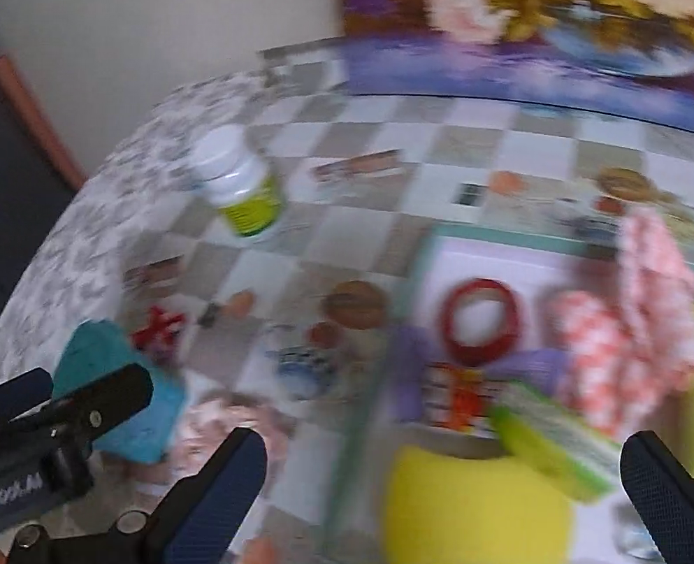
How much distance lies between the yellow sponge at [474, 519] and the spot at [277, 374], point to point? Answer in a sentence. The estimated distance from the spot at [277, 374] to the yellow sponge at [474, 519] is 6.8 inches.
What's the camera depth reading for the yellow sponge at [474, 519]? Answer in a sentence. Judging by eye, the yellow sponge at [474, 519] is 7.0 inches from the camera.
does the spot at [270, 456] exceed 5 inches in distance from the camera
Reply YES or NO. YES
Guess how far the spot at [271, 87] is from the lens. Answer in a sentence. The camera is separated from the spot at [271, 87] by 23.0 inches.
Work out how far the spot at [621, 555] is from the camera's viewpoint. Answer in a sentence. The distance between the lens and the spot at [621, 555] is 6.2 inches.
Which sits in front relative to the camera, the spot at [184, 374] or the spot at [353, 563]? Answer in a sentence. Checking the spot at [184, 374] against the spot at [353, 563], the one with less depth is the spot at [353, 563].
